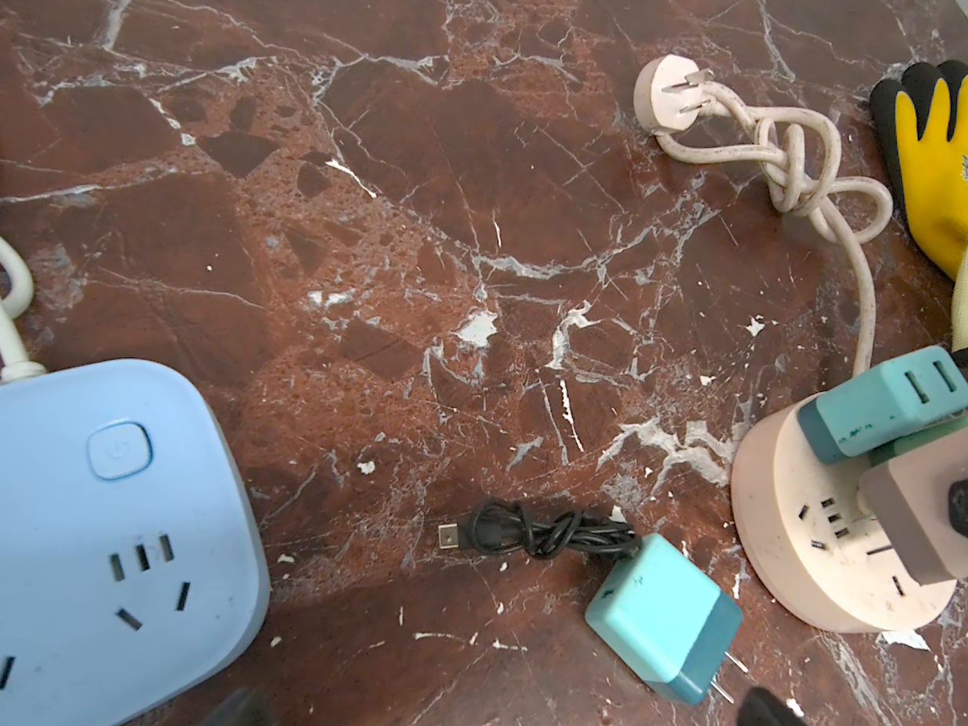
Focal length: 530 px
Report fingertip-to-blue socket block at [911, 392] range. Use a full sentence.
The separation between the fingertips and the blue socket block at [911, 392] measures 19.4 cm.
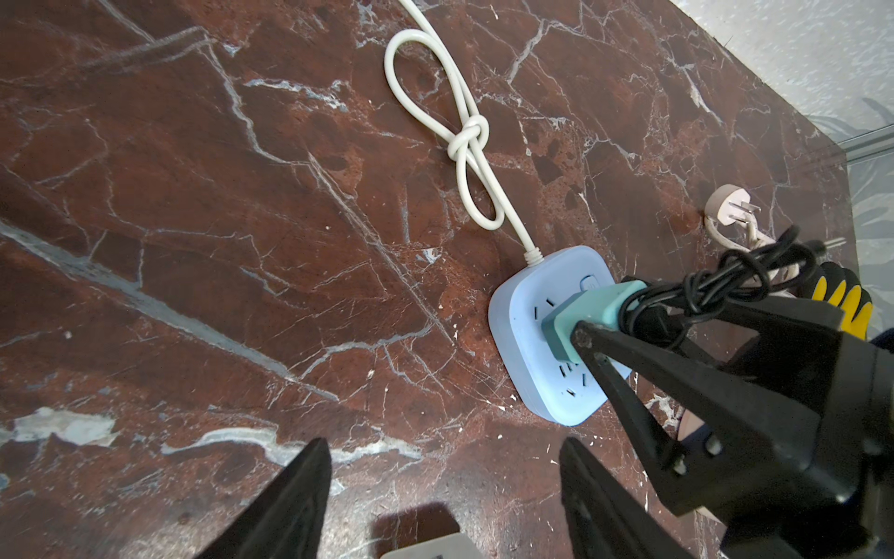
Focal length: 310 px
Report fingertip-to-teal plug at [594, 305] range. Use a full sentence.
The separation between the fingertips and the teal plug at [594, 305] measures 10.6 cm.
